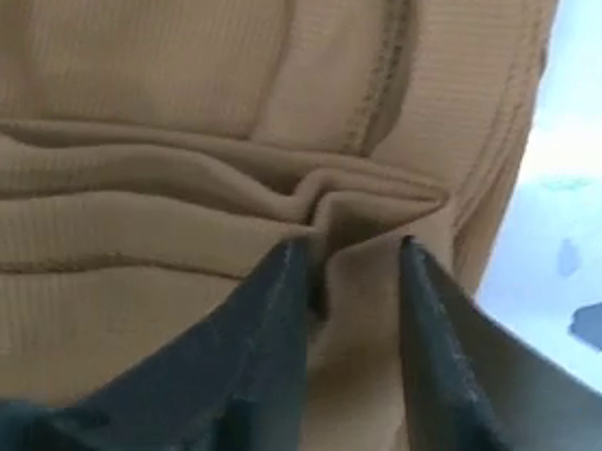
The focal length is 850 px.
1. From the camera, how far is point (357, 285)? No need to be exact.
About 155 mm.
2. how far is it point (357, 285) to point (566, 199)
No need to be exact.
About 52 mm.
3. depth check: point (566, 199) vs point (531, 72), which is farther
Point (566, 199).
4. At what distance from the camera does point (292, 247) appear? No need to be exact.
About 141 mm.
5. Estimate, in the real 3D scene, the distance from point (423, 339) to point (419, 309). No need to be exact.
About 6 mm.
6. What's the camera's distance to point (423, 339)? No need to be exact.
About 107 mm.
